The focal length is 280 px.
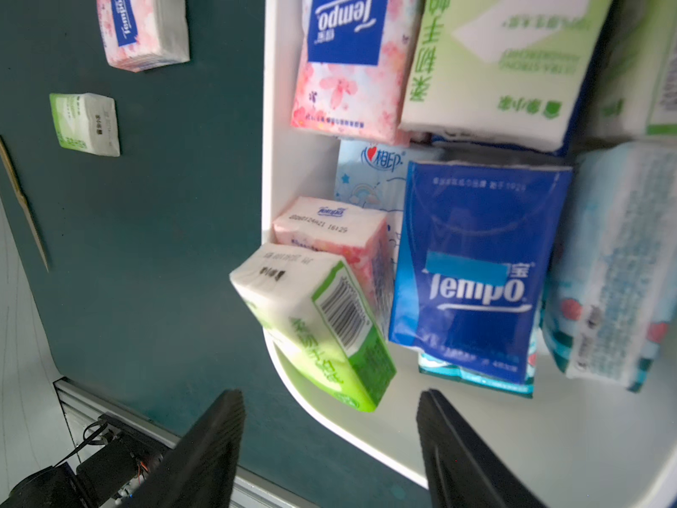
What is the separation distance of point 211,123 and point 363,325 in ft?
0.672

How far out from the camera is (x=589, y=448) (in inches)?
4.96

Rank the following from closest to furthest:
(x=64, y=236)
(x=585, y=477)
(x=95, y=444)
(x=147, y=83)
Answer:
1. (x=585, y=477)
2. (x=147, y=83)
3. (x=64, y=236)
4. (x=95, y=444)

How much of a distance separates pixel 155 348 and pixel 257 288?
31.6 centimetres

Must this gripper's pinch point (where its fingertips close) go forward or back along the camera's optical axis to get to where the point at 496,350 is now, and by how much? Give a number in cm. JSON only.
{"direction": "forward", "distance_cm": 1.9}

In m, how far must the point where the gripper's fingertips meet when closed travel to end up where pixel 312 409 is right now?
0.064

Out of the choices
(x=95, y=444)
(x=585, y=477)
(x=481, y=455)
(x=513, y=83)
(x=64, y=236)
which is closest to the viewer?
(x=481, y=455)

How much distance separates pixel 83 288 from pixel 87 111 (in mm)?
264

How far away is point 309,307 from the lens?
107mm

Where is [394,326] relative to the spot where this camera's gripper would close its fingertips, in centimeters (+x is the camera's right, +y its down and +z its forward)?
(2.6, -1.9, 3.6)

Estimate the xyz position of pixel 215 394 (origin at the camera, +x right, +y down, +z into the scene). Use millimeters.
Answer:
(-136, 143, 305)

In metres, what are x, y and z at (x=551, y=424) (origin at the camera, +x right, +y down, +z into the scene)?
(0.100, 0.075, 0.143)

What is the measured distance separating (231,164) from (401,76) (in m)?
0.165

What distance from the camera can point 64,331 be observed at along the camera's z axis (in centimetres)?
46.7

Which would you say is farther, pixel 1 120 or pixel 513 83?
pixel 1 120

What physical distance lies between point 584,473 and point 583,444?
11 mm

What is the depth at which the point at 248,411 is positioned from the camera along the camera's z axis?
0.939ft

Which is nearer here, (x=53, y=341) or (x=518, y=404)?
(x=518, y=404)

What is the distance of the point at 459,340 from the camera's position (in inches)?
4.68

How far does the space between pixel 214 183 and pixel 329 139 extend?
13.8cm

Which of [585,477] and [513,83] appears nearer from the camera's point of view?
[513,83]

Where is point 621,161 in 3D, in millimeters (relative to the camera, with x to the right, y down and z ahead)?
(88, -27, 96)

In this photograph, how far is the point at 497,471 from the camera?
0.067 metres

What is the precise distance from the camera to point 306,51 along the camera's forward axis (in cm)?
12.2

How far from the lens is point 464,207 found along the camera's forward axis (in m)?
0.110

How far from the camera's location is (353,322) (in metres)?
0.117

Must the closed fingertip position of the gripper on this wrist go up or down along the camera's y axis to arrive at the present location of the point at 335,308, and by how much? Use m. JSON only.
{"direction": "up", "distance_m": 0.030}
